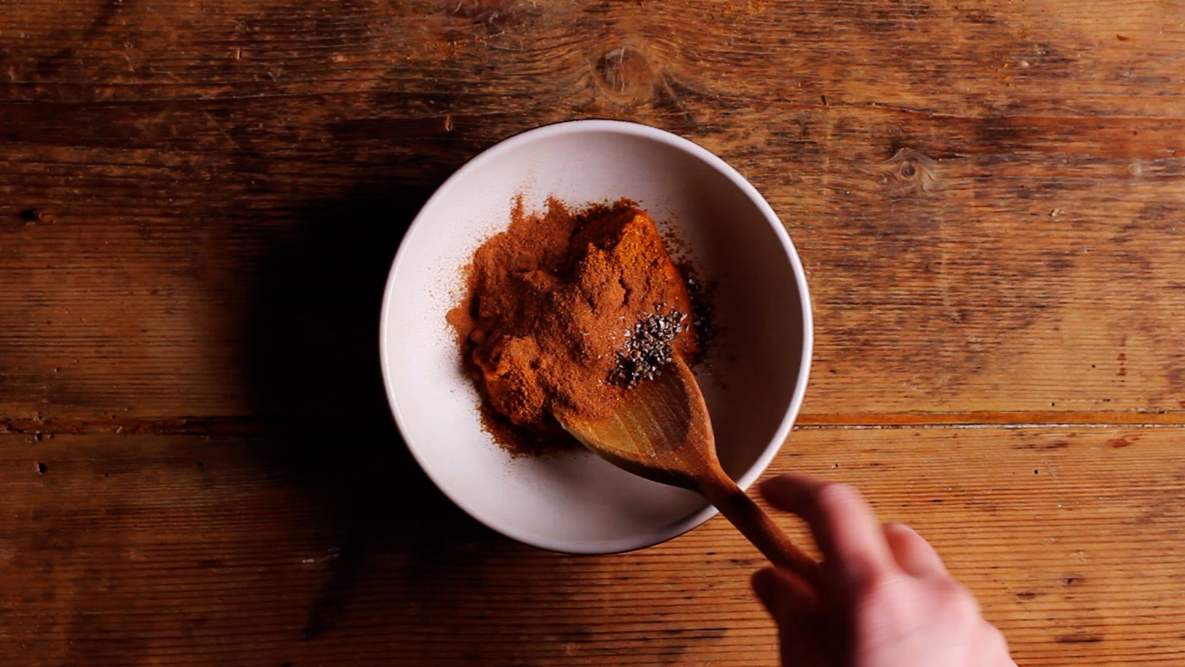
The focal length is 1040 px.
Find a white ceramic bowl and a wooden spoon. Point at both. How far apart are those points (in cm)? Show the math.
White ceramic bowl: at (735, 355), depth ≈ 41.4 cm
Wooden spoon: at (682, 456), depth ≈ 37.2 cm
Offset across the image ≈ 4.3 cm
Depth offset = 41.4 - 37.2 = 4.2 cm
Distance = √(offset across the image² + depth offset²) = √(4.3² + 4.2²) = 6.0 cm
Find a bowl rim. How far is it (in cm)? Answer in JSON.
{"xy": [748, 194], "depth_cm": 38.1}
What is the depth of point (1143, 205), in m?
0.440
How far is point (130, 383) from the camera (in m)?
0.422
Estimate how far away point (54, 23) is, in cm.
42.3
